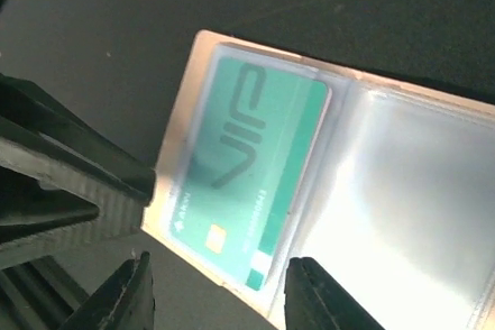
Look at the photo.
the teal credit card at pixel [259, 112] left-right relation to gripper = Right
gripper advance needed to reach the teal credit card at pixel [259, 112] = 9.5 centimeters
